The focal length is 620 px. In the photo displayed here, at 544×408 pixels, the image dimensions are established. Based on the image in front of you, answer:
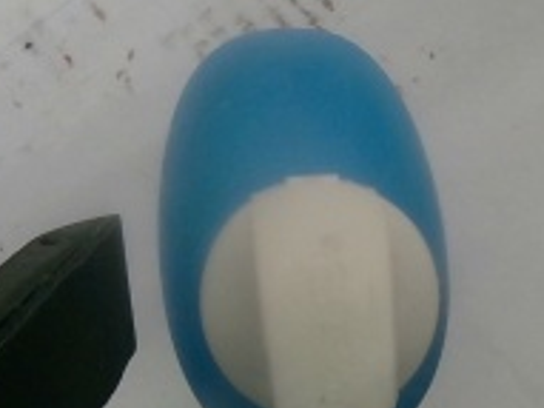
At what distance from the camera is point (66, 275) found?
0.083 meters

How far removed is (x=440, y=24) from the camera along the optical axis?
273 mm

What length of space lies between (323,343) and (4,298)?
0.038 meters

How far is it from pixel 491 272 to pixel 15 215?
0.209 m

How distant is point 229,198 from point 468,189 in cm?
20.2

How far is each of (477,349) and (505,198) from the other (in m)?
0.070

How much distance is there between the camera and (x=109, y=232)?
0.318 ft

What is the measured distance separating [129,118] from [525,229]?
0.600 ft

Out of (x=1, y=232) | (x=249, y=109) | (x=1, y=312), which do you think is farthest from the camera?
(x=1, y=232)

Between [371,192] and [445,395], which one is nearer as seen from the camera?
[371,192]

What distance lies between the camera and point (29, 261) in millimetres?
87

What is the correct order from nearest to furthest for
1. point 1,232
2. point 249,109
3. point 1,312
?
point 1,312
point 249,109
point 1,232

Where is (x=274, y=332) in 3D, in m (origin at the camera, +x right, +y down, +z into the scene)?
(0.001, 0.016, 0.076)

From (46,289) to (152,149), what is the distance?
0.197m

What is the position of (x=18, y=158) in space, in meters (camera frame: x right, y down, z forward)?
(-0.105, -0.019, 0.271)

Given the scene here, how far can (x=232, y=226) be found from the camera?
0.089m

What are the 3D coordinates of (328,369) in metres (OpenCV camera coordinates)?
(0.007, 0.020, 0.075)

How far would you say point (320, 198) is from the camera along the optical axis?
0.085m

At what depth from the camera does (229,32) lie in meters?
0.272

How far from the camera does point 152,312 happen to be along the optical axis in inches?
10.71

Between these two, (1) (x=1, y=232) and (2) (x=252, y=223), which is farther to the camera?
(1) (x=1, y=232)

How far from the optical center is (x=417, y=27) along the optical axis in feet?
0.896

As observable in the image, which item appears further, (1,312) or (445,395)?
(445,395)
